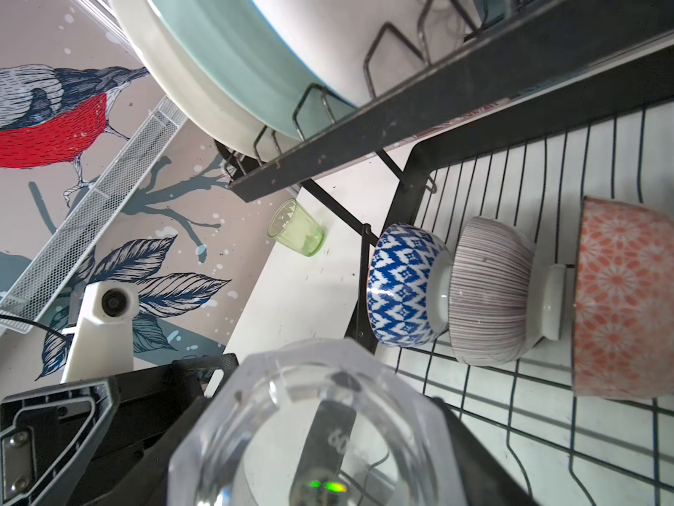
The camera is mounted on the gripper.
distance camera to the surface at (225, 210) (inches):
28.1
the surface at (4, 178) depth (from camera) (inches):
18.1
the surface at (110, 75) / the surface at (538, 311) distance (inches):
31.7
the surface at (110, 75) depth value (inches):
22.0
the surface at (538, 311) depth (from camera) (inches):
7.6
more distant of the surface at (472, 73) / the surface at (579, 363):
surface at (579, 363)
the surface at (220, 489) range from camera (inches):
2.7
